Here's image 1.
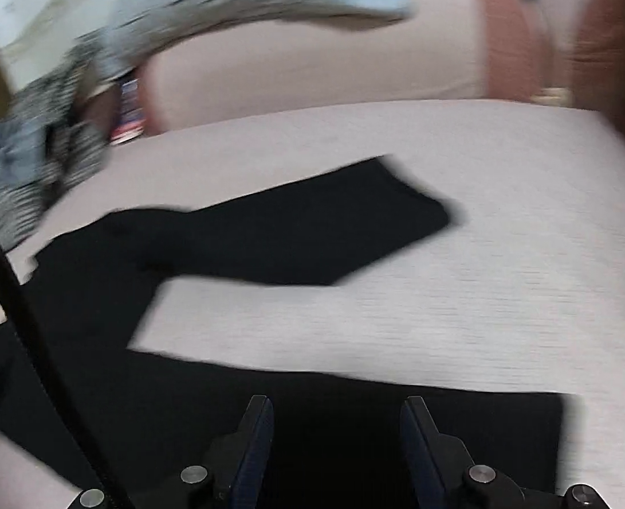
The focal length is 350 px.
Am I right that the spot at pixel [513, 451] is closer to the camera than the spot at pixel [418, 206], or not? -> yes
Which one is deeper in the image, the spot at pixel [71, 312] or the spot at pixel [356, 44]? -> the spot at pixel [356, 44]
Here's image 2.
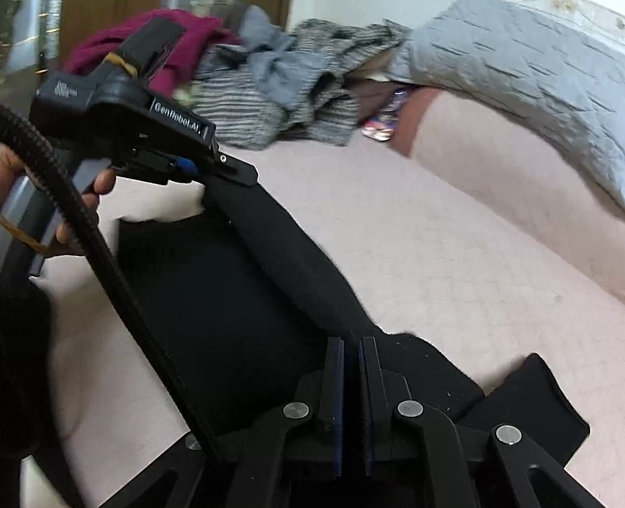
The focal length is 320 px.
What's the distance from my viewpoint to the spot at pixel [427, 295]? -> approx. 30.1 centimetres
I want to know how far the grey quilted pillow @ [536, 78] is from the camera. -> approx. 38.8 centimetres
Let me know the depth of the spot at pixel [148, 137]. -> approx. 14.0 centimetres
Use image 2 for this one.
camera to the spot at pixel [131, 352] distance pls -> approx. 20.6 centimetres
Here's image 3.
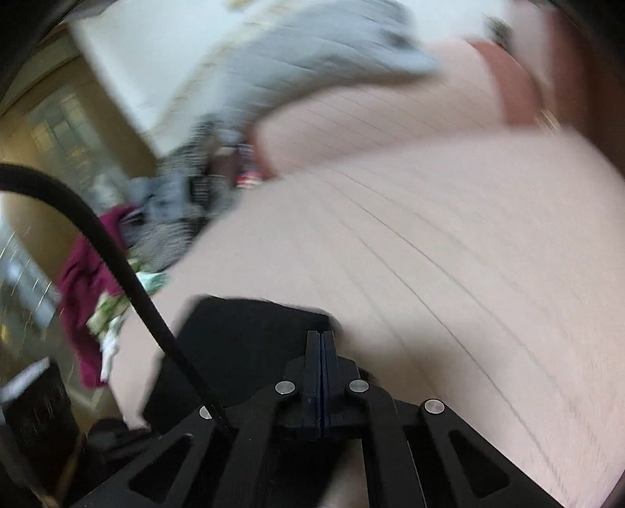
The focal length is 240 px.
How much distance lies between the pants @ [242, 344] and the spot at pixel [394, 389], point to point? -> approx. 11.2 centimetres
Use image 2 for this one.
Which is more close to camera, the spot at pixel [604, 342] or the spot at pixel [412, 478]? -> the spot at pixel [412, 478]
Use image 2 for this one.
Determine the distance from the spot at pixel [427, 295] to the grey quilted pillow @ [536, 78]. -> approx. 45.5 centimetres
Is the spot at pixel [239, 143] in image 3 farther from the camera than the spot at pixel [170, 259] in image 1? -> yes
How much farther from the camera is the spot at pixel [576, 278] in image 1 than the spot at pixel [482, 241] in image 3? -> 3.0 centimetres
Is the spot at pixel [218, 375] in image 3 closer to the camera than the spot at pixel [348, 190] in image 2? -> yes
